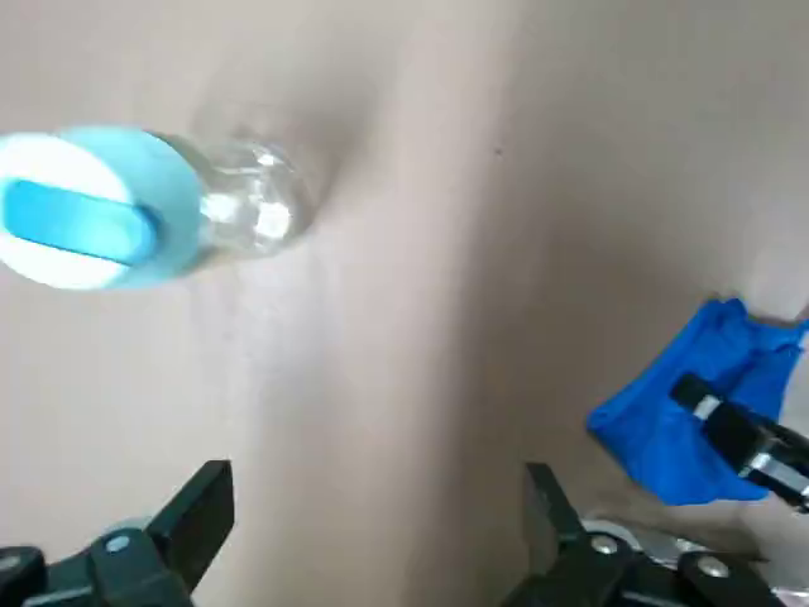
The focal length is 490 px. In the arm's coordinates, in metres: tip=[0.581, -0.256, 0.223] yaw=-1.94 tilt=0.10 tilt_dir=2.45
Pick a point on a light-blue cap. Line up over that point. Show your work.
Light-blue cap: at (92, 208)
Where the gripper would land: (410, 310)
Error right in the image ≈ -0.100 m
Error up in the image ≈ 0.081 m
Image right, in the arm's axes = (cos(yaw), sin(yaw)) = (cos(-1.94), sin(-1.94)) = (-0.361, -0.933)
Image up, in the arm's axes = (-sin(yaw), cos(yaw)) = (0.933, -0.361)
Move = error right × image right + error up × image up = -0.100 × (-0.361, -0.933) + 0.081 × (0.933, -0.361) = (0.112, 0.064) m
New position = tip + move = (0.581, -0.256) + (0.112, 0.064) = (0.693, -0.192) m
Distance to move = √(0.112² + 0.064²) = 0.129 m
Lined up before moving (within 0.02 m)? 0.129 ≥ 0.02, so no
